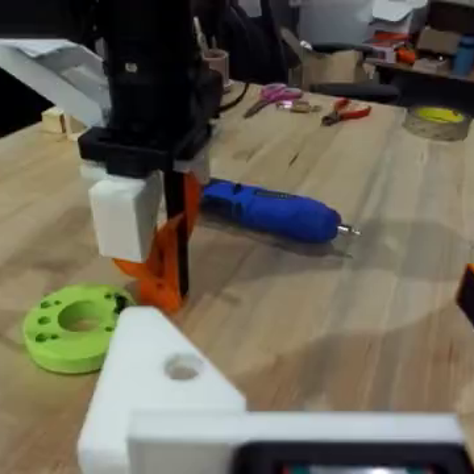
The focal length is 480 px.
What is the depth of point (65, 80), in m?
0.310
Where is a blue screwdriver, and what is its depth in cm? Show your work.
Location: (291, 216)
Endpoints: (275, 233), (285, 194)
Span in the image = √((285 − 275)² + (233 − 194)²) = 40 px
Physical span ≈ 4.3 cm
Depth = focal length × physical span ÷ span in the image = 480 × 4.3 ÷ 40 = 51.6 cm
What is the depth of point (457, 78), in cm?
211.6
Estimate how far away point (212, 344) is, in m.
0.386
